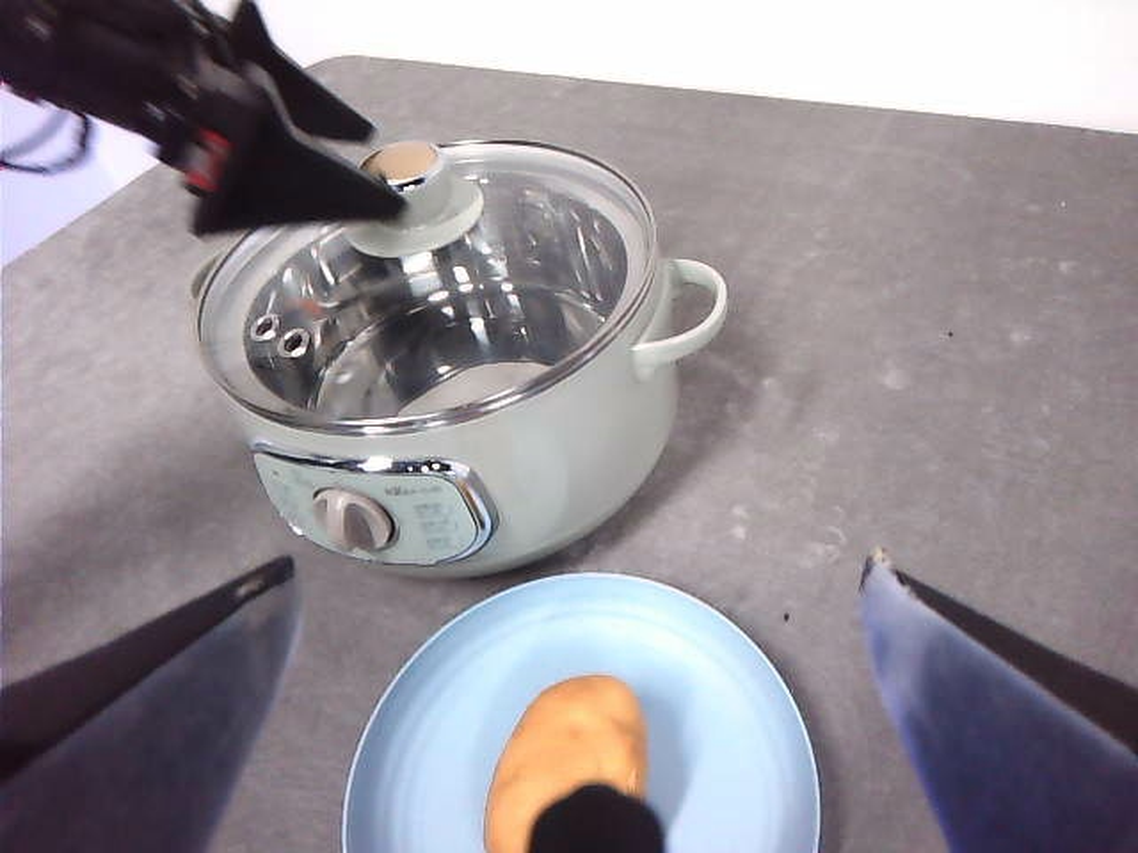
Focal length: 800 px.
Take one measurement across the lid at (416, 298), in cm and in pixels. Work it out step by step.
Real span ≈ 22.7 cm
Opposite edges: (245, 405), (616, 174)
Span in pixels = √((616 − 245)² + (405 − 174)²) = 437 px
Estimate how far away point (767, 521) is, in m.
0.44
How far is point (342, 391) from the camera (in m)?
0.48
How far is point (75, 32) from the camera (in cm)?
28.4
